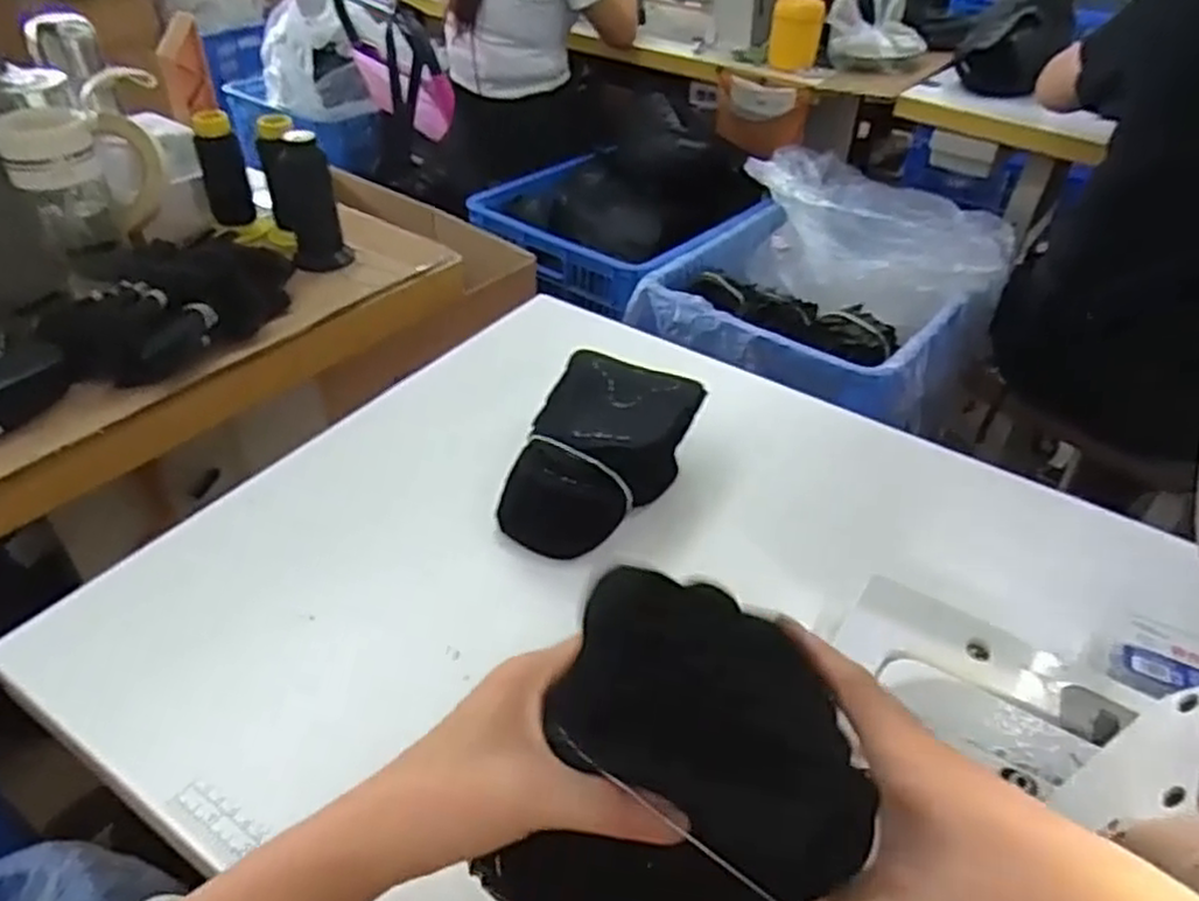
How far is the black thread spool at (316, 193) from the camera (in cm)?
79.1
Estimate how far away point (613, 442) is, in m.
0.546
